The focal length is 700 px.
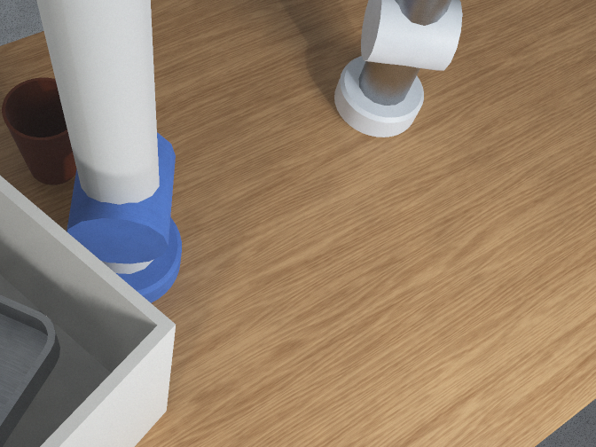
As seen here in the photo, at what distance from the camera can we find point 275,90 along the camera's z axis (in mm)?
795

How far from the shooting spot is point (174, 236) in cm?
64.6

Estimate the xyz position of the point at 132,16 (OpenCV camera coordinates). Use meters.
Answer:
(-0.086, -0.108, 0.359)

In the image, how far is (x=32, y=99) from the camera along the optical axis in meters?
0.644

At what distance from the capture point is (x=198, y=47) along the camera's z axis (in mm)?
804

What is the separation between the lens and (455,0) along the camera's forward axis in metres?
0.686

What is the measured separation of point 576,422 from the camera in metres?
1.441

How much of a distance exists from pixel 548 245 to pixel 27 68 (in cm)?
59.6

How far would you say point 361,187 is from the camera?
0.755 m

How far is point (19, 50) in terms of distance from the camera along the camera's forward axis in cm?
75.5

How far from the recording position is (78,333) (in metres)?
0.583

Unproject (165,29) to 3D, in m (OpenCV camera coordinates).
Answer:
(-0.155, -0.226, 0.808)

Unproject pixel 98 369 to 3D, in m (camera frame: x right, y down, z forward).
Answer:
(-0.176, 0.129, 0.606)

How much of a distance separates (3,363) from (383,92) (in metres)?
0.469
